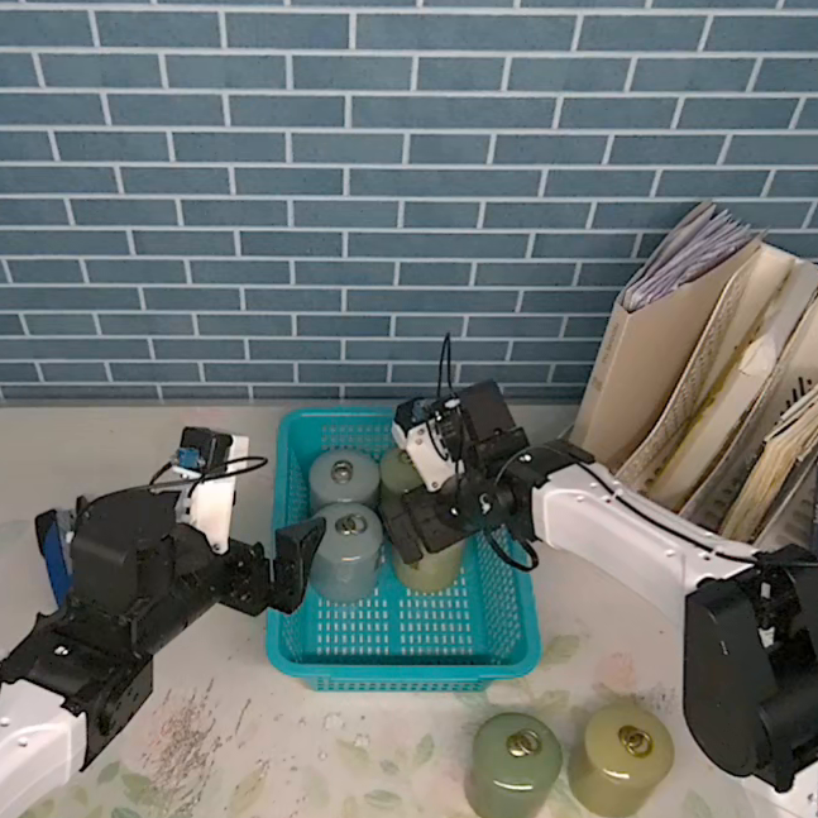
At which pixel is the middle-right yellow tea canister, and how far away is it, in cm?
(436, 569), 102.7 cm
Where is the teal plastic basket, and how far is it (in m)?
(300, 438), 1.087 m
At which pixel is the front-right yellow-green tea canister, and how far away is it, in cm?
(620, 761), 83.9 cm
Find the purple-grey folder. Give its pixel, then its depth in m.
(711, 234), 0.991 m
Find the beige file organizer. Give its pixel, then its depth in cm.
(794, 403), 94.1 cm
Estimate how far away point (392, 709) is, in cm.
95.9
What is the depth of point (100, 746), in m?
0.603
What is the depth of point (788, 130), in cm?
98.2
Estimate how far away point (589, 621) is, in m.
1.023
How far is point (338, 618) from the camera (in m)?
1.034
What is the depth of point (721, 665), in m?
0.564
